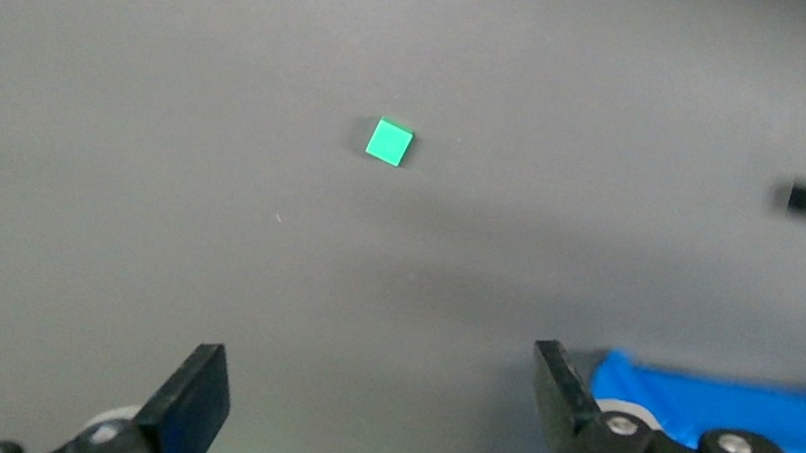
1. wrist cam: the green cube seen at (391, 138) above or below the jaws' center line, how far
Up 7.1 centimetres
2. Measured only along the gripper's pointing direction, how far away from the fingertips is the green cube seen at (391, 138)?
Approximately 36.6 centimetres
